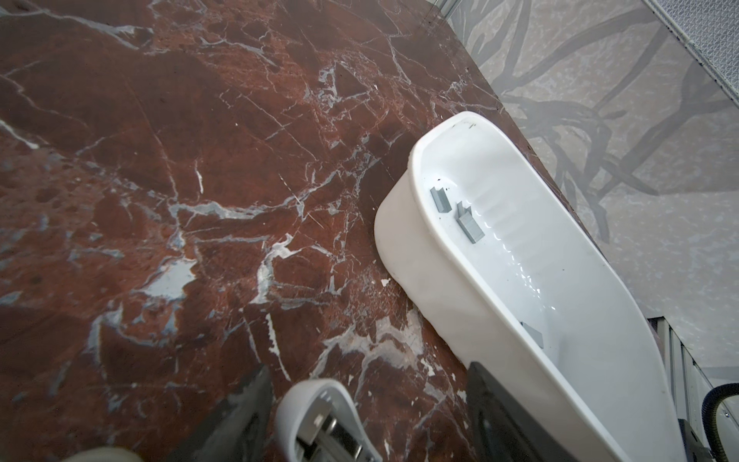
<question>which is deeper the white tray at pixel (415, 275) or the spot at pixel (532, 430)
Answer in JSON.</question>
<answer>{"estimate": "white tray at pixel (415, 275)"}</answer>
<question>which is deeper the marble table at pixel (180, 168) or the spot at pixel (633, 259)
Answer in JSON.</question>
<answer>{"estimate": "spot at pixel (633, 259)"}</answer>
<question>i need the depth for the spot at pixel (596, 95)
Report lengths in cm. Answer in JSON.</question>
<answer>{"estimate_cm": 46.1}</answer>
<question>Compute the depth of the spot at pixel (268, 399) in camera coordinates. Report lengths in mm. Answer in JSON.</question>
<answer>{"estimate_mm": 93}</answer>
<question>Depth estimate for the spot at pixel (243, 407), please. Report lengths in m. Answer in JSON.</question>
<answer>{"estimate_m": 0.074}</answer>
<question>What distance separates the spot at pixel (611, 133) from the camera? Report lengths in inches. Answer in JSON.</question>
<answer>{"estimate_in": 18.0}</answer>
